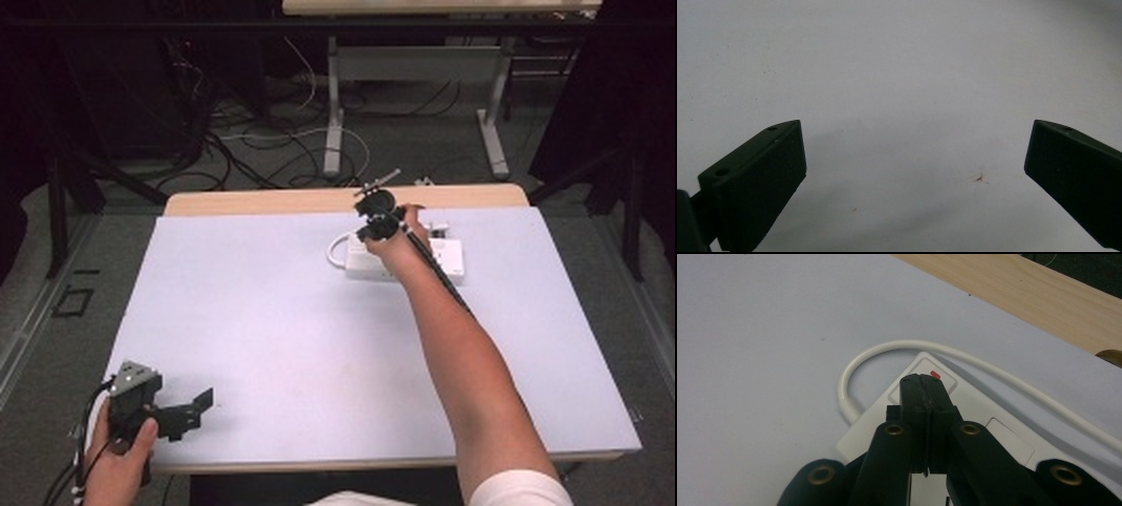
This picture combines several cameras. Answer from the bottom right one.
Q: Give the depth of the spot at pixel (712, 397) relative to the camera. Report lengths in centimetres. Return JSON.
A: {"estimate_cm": 17.1}
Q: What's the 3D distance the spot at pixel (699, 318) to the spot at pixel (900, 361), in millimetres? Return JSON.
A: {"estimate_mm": 180}
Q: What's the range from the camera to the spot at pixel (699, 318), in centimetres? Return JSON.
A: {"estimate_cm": 19.8}
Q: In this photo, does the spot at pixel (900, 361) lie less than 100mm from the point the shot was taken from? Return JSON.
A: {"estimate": false}
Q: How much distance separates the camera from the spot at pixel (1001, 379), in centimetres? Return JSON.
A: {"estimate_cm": 16.6}
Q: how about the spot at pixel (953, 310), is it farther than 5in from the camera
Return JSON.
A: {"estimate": true}
